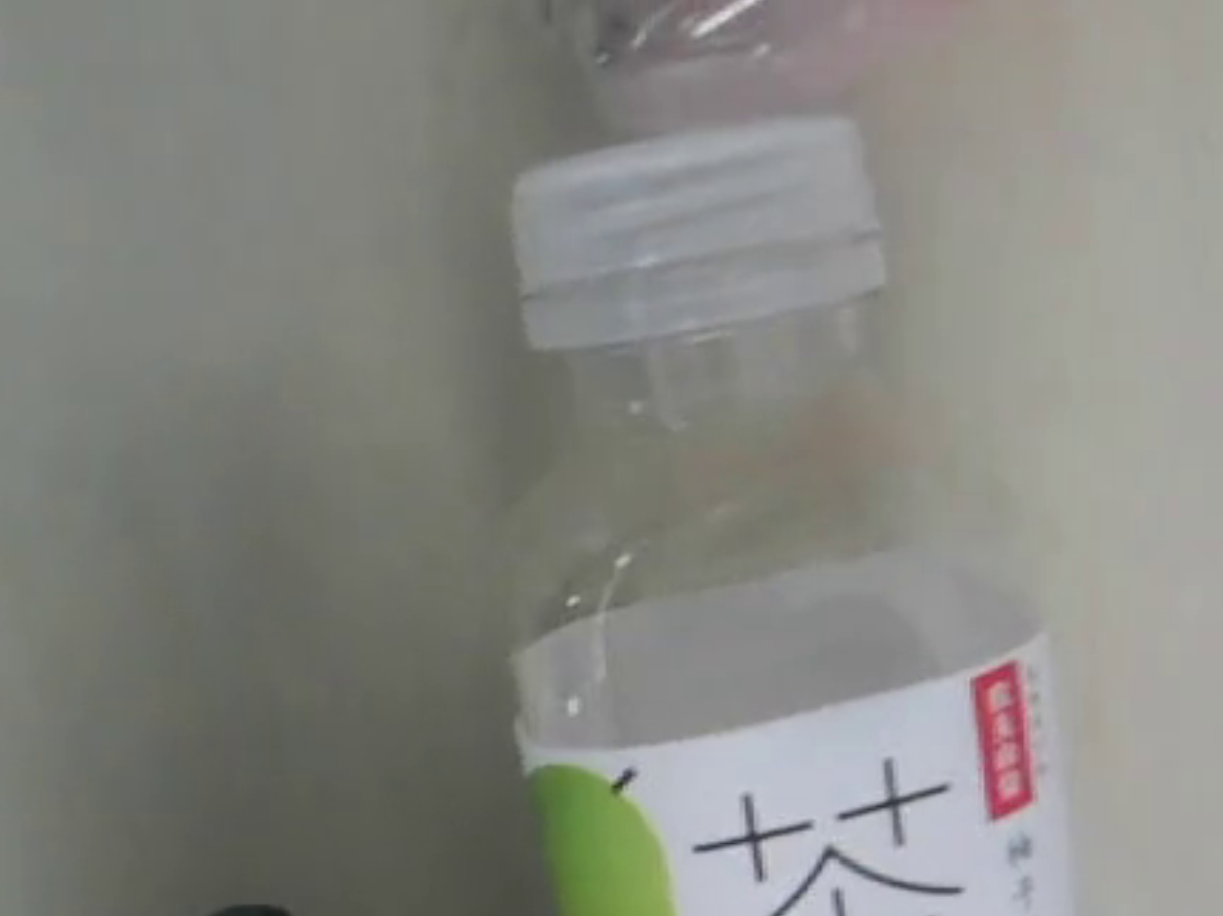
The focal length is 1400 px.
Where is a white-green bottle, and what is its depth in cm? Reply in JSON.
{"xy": [794, 749], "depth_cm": 14.2}
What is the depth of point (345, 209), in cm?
17.7
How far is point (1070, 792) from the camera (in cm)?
21.8
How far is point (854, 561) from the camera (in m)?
0.152
